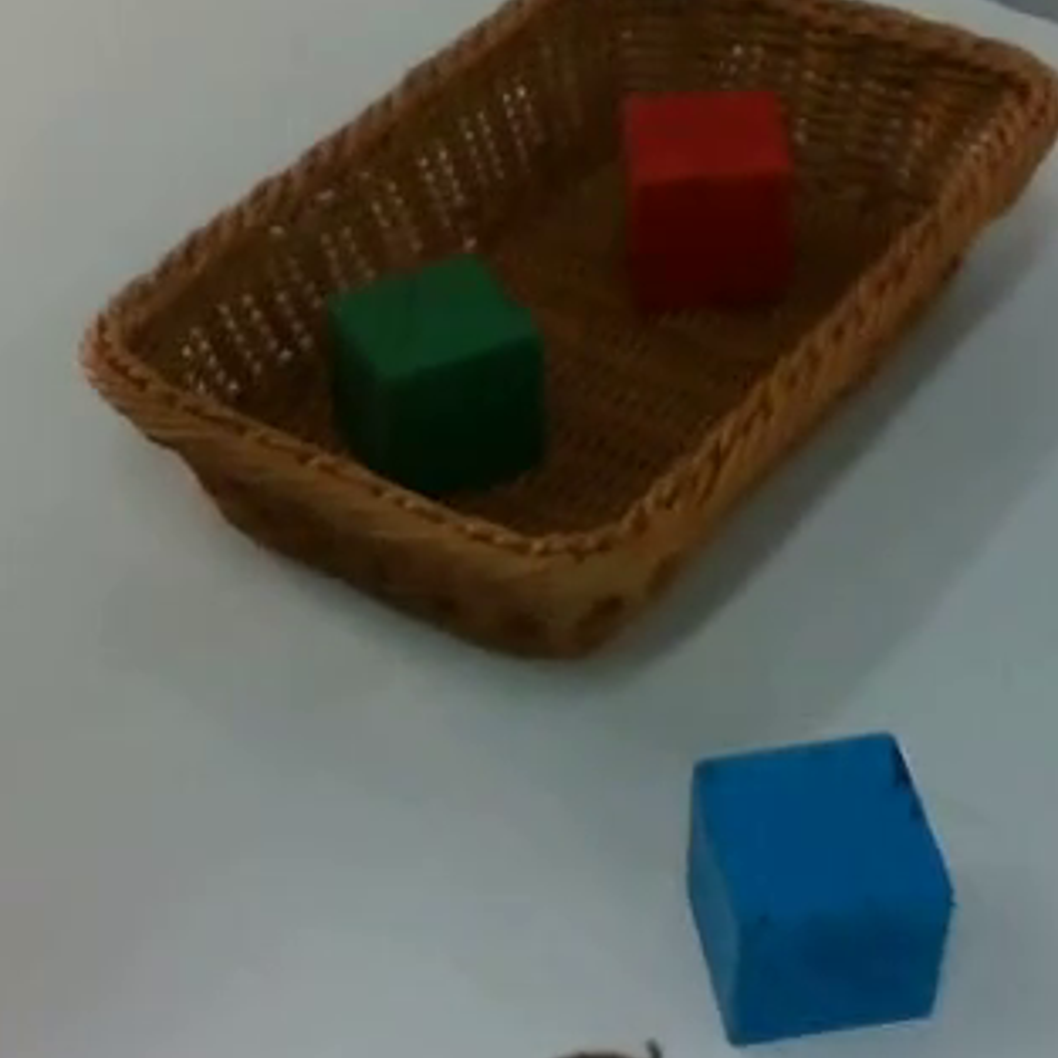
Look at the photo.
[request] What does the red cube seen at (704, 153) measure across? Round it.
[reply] 0.05 metres
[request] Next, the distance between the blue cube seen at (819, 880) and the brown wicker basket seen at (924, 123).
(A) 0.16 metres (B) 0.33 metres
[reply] (B) 0.33 metres
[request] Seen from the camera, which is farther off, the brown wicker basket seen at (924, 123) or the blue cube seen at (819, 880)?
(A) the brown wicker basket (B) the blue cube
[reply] (A) the brown wicker basket
